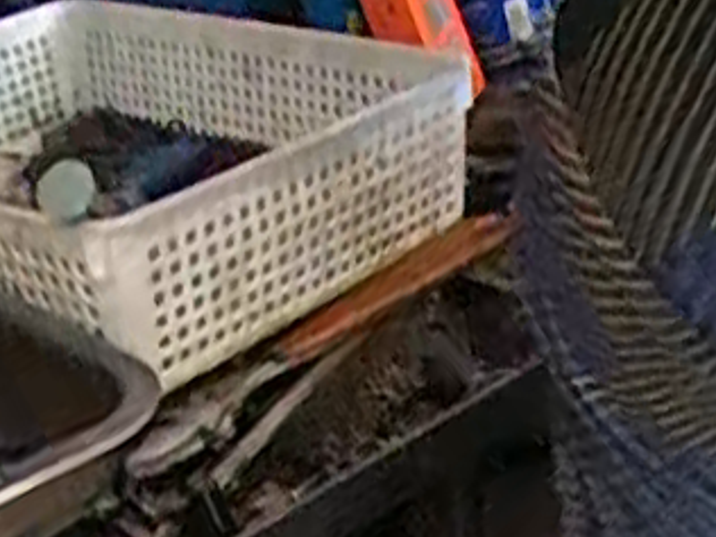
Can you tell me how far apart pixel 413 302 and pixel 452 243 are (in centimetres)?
4.4

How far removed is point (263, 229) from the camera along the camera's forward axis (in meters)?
0.565

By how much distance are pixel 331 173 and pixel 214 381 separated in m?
0.103

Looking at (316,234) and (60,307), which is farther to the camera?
(316,234)

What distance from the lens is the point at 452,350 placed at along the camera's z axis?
59.8 cm

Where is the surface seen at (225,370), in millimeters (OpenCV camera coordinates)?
(-56, 43, 571)

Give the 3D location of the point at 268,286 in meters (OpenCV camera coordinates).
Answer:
(-0.038, 0.008, 0.577)

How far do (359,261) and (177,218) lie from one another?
118 mm

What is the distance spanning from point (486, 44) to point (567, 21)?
2.64 inches

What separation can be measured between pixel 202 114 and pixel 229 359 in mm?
244

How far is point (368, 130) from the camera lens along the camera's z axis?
597mm

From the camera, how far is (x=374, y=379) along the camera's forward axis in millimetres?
584

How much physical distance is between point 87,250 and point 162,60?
31.4 cm

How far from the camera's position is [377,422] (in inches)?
22.35

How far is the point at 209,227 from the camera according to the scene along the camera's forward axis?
53.9 centimetres

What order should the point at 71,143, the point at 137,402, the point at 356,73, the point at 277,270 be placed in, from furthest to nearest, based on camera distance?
the point at 71,143, the point at 356,73, the point at 277,270, the point at 137,402

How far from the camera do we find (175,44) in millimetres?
786

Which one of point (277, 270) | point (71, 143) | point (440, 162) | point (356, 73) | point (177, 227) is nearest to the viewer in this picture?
point (177, 227)

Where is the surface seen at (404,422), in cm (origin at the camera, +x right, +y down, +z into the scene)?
(1.9, 6.4, 57.0)

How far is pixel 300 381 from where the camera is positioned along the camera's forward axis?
1.909 feet

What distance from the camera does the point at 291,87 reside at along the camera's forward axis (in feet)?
2.432

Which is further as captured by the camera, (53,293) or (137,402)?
(53,293)

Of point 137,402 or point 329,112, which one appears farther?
point 329,112
